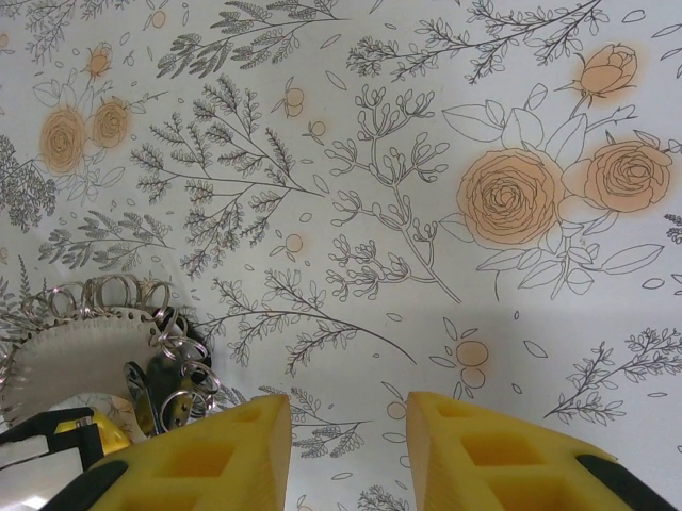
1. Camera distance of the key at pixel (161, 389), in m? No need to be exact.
0.22 m
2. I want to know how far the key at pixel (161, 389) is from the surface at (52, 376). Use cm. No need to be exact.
10 cm
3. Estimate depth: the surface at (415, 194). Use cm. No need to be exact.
18 cm
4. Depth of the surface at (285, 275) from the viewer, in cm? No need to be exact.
20 cm
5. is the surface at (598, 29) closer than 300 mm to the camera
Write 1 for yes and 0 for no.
1
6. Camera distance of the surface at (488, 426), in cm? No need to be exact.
7 cm
